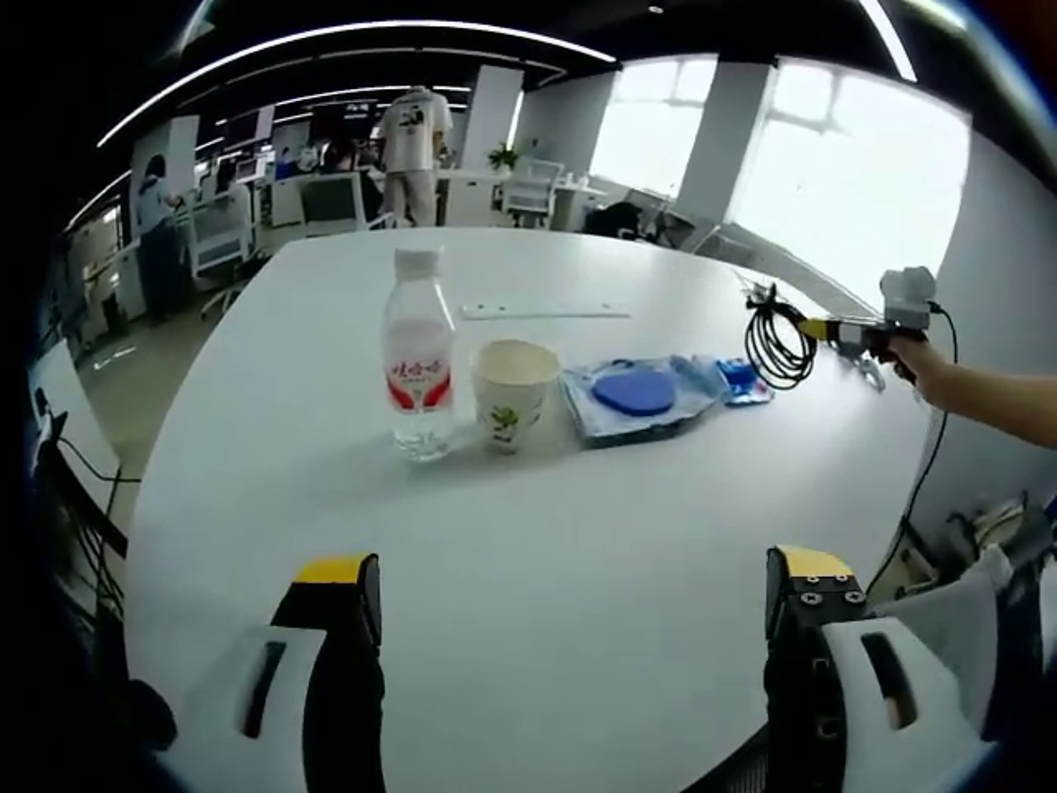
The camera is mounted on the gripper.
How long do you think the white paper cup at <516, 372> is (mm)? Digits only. 91
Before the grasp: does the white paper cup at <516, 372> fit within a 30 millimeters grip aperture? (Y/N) N
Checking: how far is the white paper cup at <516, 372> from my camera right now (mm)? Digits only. 299
